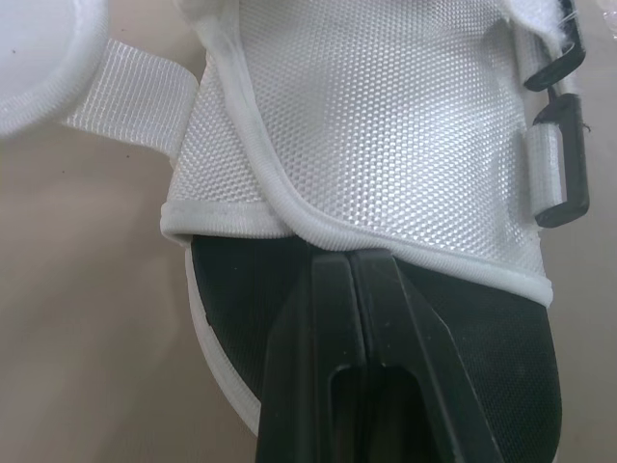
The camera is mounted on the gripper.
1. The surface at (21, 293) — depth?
approx. 101 millimetres
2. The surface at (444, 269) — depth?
approx. 93 millimetres
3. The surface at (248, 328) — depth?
approx. 89 millimetres
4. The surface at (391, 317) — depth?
approx. 62 millimetres
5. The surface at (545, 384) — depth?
approx. 95 millimetres
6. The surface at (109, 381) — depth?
approx. 93 millimetres
